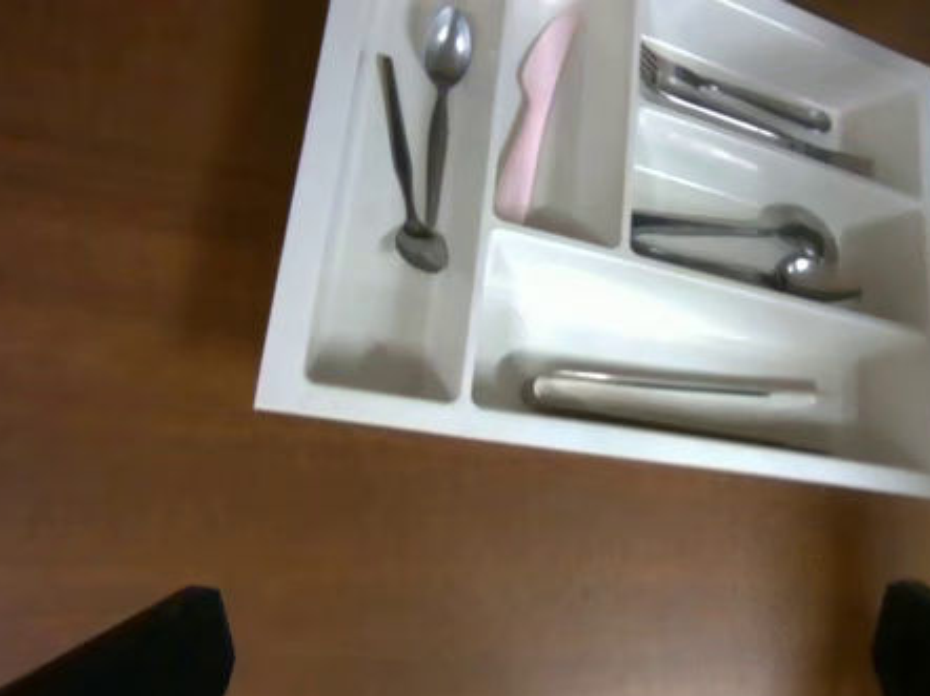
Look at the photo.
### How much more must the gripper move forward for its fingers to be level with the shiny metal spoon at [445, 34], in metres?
0.375 metres

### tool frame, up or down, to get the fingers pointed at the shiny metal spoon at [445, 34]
up

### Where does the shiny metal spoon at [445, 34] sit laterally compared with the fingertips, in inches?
2.6 inches to the left

